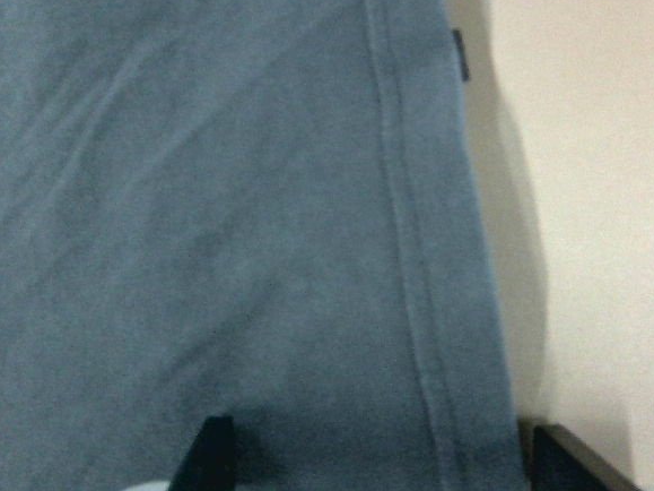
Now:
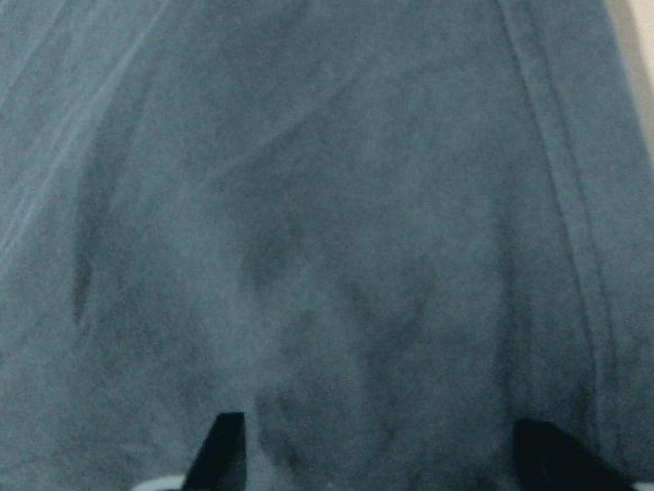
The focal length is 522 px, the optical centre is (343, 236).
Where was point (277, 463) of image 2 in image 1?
out of view
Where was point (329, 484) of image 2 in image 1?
out of view
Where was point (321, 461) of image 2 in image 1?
out of view
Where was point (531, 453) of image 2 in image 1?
out of view
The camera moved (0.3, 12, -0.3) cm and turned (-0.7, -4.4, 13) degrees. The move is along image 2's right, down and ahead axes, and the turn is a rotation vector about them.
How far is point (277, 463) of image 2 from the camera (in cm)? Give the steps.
In image 1: out of view, so can't triangulate
Depth by eye ≈ 14.9 cm
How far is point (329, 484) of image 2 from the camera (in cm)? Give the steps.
In image 1: out of view, so can't triangulate
Depth by eye ≈ 14.7 cm
